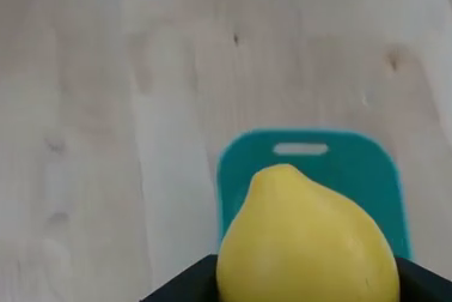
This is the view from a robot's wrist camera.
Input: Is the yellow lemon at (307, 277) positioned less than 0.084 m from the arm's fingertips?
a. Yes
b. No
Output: a.
